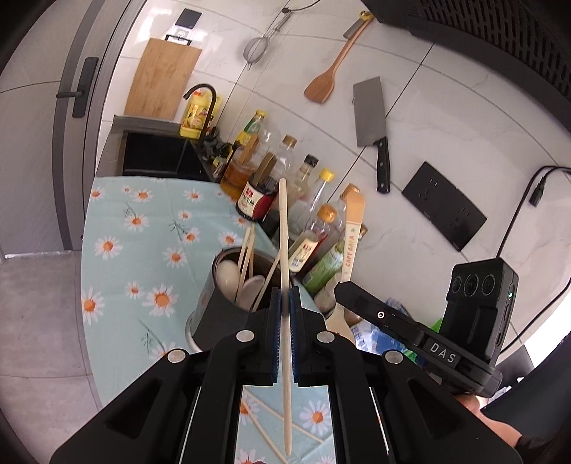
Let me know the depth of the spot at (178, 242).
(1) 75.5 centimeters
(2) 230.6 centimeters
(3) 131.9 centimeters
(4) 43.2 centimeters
4
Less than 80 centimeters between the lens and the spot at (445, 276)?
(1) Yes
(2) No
1
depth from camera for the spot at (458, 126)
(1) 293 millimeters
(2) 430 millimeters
1
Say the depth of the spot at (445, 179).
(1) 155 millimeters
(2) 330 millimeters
2
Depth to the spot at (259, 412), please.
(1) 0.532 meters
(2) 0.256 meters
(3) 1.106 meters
2
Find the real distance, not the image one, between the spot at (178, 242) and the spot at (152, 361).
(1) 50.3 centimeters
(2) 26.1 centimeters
2
